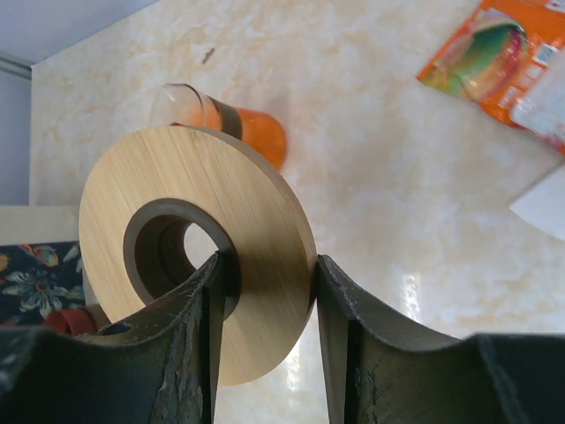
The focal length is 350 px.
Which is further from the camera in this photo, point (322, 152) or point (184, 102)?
point (322, 152)

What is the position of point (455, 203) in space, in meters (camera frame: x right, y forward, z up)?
(0.154, 0.307, 0.010)

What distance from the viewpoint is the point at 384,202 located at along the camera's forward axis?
0.339 m

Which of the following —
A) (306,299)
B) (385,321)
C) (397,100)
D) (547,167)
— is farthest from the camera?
(397,100)

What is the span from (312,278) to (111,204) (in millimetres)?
95

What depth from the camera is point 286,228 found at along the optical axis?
12.7 cm

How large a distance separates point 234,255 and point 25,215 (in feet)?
1.648

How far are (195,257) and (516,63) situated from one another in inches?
15.57

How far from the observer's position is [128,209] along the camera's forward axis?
0.151m

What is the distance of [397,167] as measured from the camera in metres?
0.334

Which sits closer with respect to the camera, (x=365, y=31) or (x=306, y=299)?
(x=306, y=299)

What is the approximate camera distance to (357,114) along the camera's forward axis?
0.356 meters

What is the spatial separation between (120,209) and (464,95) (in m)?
0.282

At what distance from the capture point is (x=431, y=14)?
1.060 feet

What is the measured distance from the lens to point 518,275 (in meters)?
0.282

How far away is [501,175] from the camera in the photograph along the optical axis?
290 millimetres

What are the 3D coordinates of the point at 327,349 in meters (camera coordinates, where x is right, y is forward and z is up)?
(0.014, 0.107, -0.042)

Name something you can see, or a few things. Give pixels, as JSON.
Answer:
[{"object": "wooden ring", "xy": [199, 252]}]
